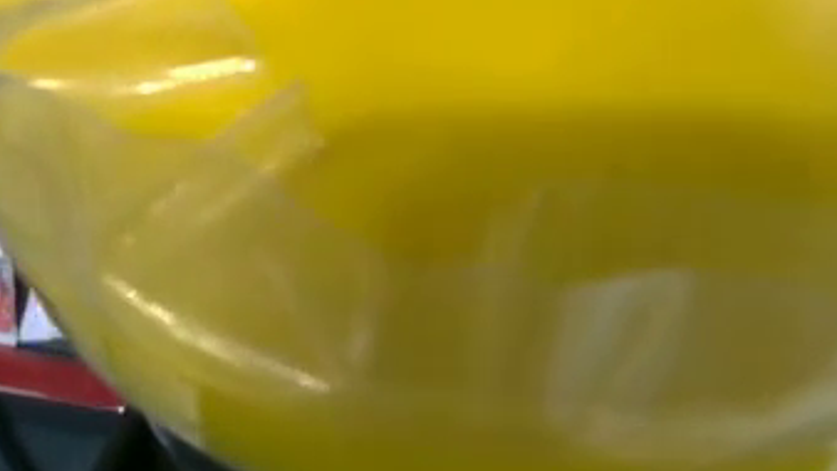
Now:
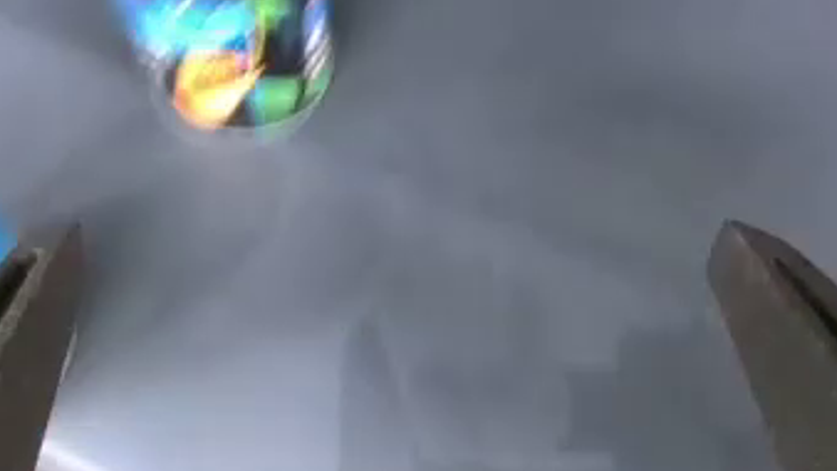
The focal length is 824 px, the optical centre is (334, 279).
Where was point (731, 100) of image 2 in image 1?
out of view
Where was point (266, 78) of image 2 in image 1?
out of view
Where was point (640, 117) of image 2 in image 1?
out of view
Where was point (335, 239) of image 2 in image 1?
out of view
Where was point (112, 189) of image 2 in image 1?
out of view
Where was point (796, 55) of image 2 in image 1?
out of view
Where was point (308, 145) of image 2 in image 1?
out of view
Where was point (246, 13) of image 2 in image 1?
out of view
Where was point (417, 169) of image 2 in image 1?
out of view
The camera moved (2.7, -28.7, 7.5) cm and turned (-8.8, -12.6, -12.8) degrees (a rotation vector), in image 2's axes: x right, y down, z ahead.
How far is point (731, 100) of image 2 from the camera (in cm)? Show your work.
Same point in image 1: out of view, so can't triangulate
Depth by eye ≈ 29.1 cm
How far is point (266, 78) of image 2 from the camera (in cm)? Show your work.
Same point in image 1: out of view, so can't triangulate
Depth by eye ≈ 26.3 cm
